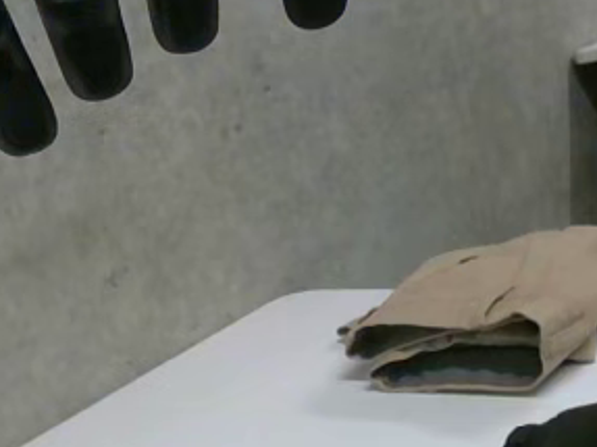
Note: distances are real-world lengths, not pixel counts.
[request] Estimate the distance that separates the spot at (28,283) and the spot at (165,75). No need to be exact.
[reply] ~0.28 m
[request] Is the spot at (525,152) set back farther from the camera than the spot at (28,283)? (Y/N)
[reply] Y
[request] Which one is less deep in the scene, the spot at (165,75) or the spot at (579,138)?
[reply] Looks like the spot at (165,75).
